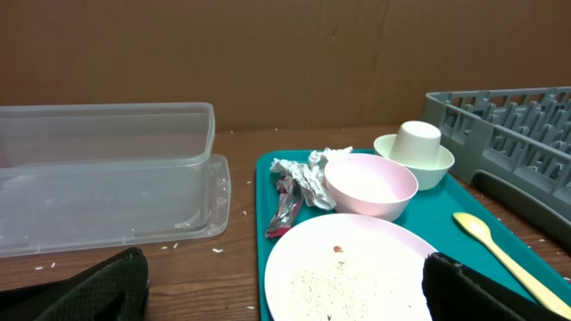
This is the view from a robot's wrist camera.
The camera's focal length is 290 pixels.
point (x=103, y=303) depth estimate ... 7.4cm
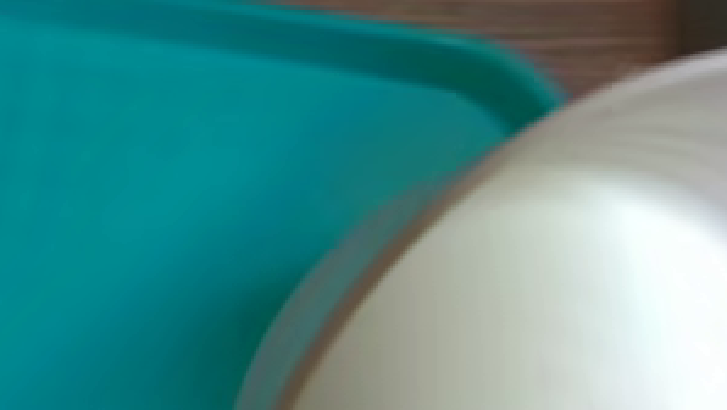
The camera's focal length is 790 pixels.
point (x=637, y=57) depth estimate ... 27.5cm
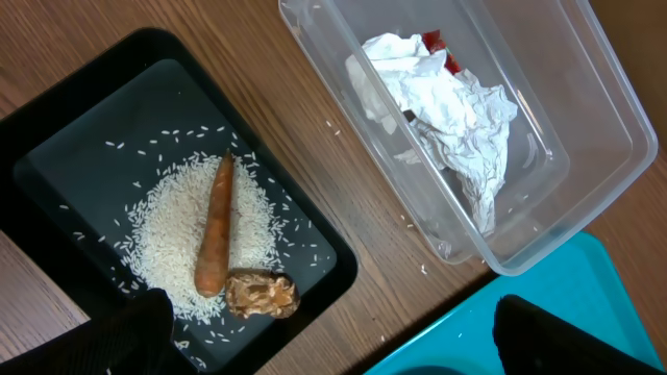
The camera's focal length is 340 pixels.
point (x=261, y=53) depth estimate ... 31.7cm
